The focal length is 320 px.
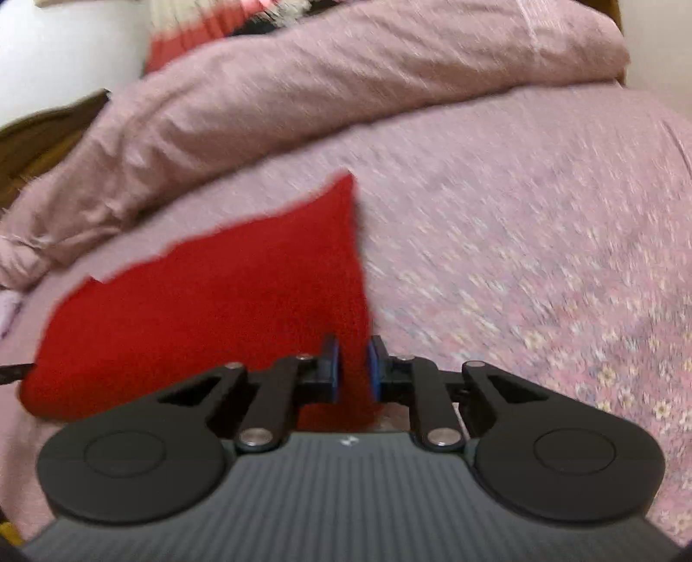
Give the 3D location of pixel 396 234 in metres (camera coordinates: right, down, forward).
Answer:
(0.037, -0.025, 0.254)

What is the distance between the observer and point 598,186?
0.215m

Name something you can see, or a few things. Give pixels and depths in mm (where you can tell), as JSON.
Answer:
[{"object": "duvet", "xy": [325, 87], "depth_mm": 425}, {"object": "wooden headboard", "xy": [39, 143]}]

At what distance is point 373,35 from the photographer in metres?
0.417

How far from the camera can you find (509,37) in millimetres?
380

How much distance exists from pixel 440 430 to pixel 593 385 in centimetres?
11.7

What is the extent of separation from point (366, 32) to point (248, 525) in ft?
1.868

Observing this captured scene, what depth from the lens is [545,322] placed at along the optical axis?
6.05 inches

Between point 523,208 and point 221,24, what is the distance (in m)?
2.631

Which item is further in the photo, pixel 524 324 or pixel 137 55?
pixel 137 55

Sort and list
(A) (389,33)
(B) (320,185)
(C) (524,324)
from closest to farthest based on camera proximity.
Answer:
(C) (524,324) < (B) (320,185) < (A) (389,33)

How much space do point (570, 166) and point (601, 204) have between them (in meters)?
0.067

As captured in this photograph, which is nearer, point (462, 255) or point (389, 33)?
point (462, 255)

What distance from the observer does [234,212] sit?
39.2 cm

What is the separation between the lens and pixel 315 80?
42.3 centimetres

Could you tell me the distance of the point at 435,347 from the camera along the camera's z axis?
0.558 ft

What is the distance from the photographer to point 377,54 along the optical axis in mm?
413

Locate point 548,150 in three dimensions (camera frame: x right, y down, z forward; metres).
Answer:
(0.210, -0.122, 0.278)
